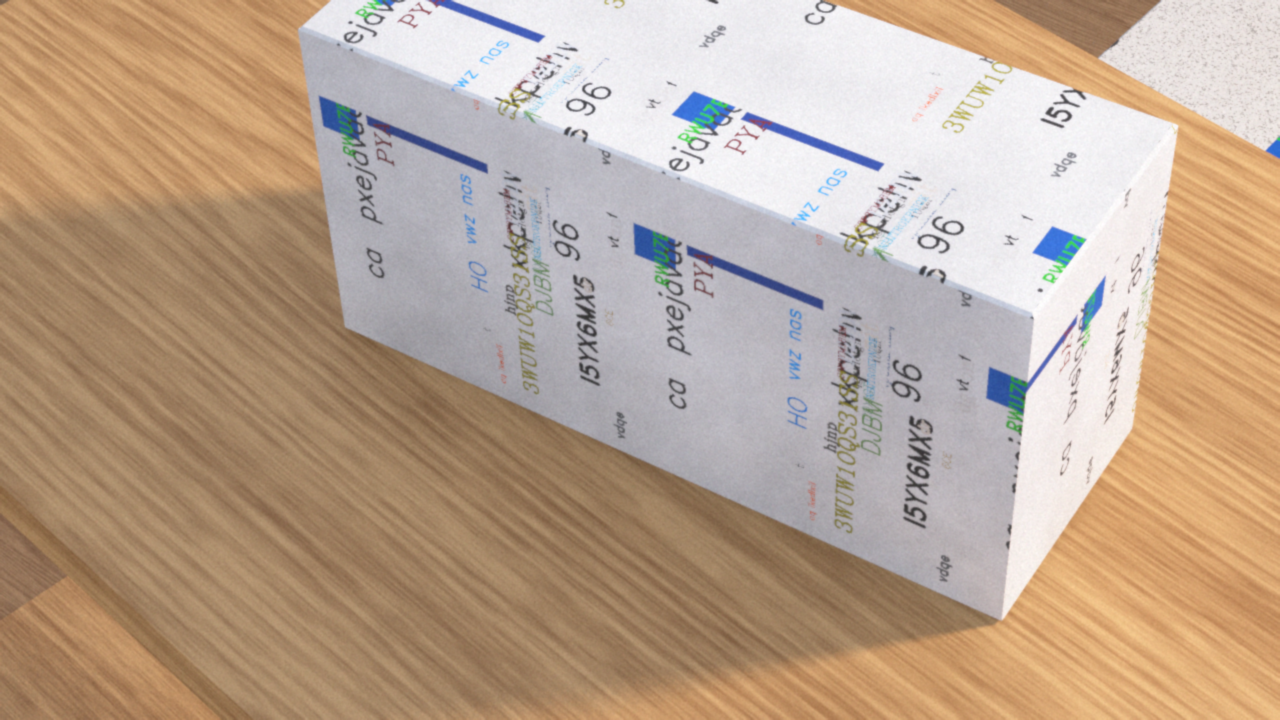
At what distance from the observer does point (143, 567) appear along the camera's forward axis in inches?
22.63

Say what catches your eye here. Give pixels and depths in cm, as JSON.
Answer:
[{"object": "box", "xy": [757, 254], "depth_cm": 52.3}]

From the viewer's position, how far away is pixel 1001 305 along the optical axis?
1.619 ft

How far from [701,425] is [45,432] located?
15.7cm

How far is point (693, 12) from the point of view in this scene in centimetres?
56.0

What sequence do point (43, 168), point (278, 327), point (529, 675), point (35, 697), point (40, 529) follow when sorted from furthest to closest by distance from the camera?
point (35, 697), point (43, 168), point (278, 327), point (40, 529), point (529, 675)

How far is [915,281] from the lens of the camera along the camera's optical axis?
0.502m

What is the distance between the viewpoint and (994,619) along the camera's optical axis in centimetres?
55.7

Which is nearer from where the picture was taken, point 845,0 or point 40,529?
point 40,529

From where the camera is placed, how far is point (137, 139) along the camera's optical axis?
67.9cm

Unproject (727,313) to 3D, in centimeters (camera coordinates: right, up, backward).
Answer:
(1.8, 1.0, -54.1)

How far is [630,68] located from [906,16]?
17.9 cm

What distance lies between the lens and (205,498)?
0.589m

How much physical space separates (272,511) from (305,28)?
0.110 m

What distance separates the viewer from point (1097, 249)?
511 mm

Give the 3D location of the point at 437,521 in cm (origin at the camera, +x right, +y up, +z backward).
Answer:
(-4.6, -3.7, -58.2)

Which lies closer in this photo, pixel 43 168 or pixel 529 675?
pixel 529 675

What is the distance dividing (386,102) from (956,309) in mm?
139
